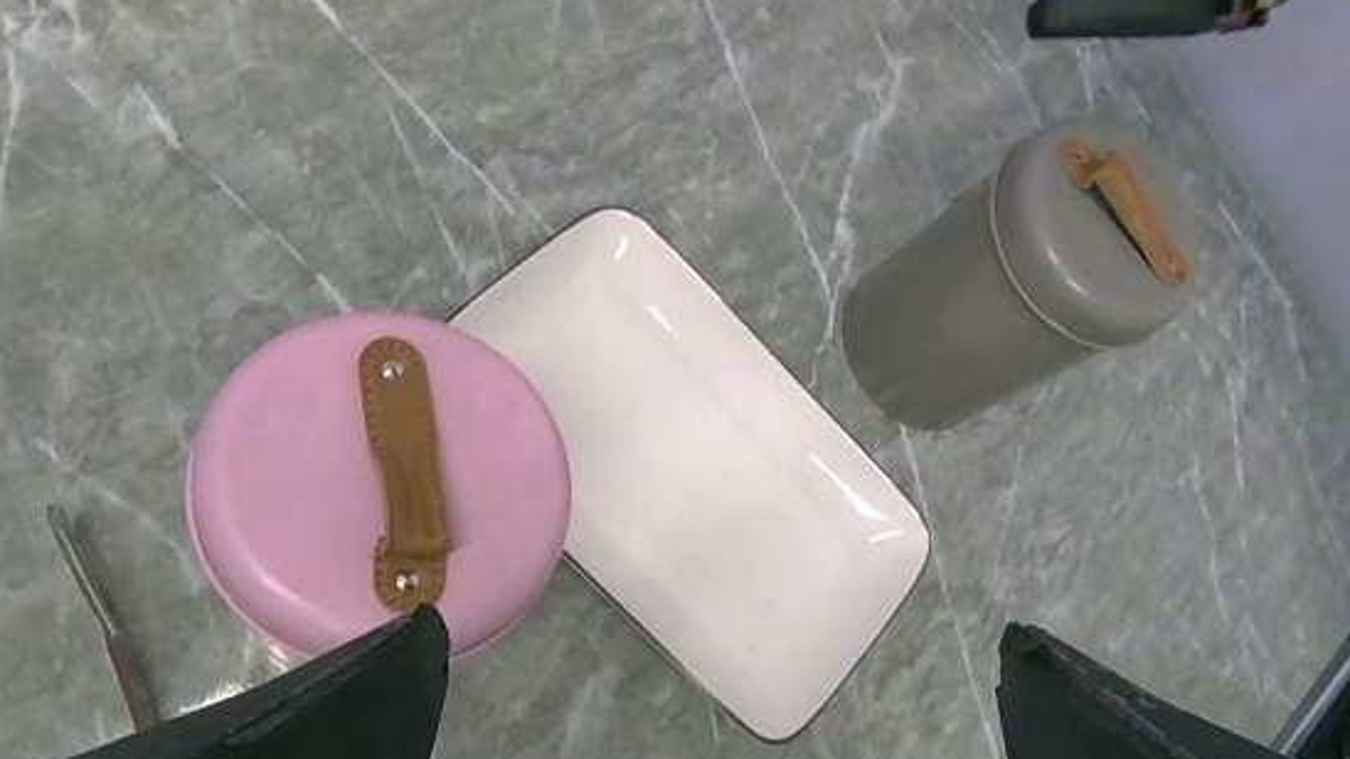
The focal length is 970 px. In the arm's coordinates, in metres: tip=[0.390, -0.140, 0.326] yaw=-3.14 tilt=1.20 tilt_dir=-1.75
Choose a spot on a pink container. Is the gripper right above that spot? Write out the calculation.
Pink container: pixel (286, 518)
Spot straight below the gripper: (447, 737)
Gap right in the picture ≈ -0.069 m
Gap up in the picture ≈ 0.048 m
Picture right, in the arm's axes = (cos(yaw), sin(yaw)) = (cos(-3.14), sin(-3.14)) = (-1.000, -0.002)
Picture up, in the arm's axes = (-sin(yaw), cos(yaw)) = (0.002, -1.000)
Move = gap right × picture right + gap up × picture up = -0.069 × (-1.000, -0.002) + 0.048 × (0.002, -1.000) = (0.069, -0.048) m
New position = tip + move = (0.390, -0.140) + (0.069, -0.048) = (0.459, -0.188) m
Distance to move = √(0.069² + (-0.048)²) = 0.084 m
Lined up (within 0.02 m)? 0.084 ≥ 0.02, so no
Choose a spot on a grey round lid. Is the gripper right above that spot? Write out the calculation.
Grey round lid: pixel (1082, 272)
Spot straight below the gripper: (447, 737)
Gap right in the picture ≈ 0.228 m
Gap up in the picture ≈ 0.200 m
Picture right, in the arm's axes = (cos(yaw), sin(yaw)) = (cos(-3.14), sin(-3.14)) = (-1.000, -0.002)
Picture up, in the arm's axes = (-sin(yaw), cos(yaw)) = (0.002, -1.000)
Move = gap right × picture right + gap up × picture up = 0.228 × (-1.000, -0.002) + 0.200 × (0.002, -1.000) = (-0.228, -0.200) m
New position = tip + move = (0.390, -0.140) + (-0.228, -0.200) = (0.162, -0.340) m
Distance to move = √((-0.228)² + (-0.200)²) = 0.303 m
Lined up (within 0.02 m)? 0.303 ≥ 0.02, so no
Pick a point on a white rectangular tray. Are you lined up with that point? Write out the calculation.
White rectangular tray: pixel (737, 521)
Spot straight below the gripper: (447, 737)
Gap right in the picture ≈ 0.130 m
Gap up in the picture ≈ 0.112 m
Picture right, in the arm's axes = (cos(yaw), sin(yaw)) = (cos(-3.14), sin(-3.14)) = (-1.000, -0.002)
Picture up, in the arm's axes = (-sin(yaw), cos(yaw)) = (0.002, -1.000)
Move = gap right × picture right + gap up × picture up = 0.130 × (-1.000, -0.002) + 0.112 × (0.002, -1.000) = (-0.130, -0.112) m
New position = tip + move = (0.390, -0.140) + (-0.130, -0.112) = (0.260, -0.252) m
Distance to move = √((-0.130)² + (-0.112)²) = 0.172 m
Lined up (within 0.02 m)? 0.172 ≥ 0.02, so no
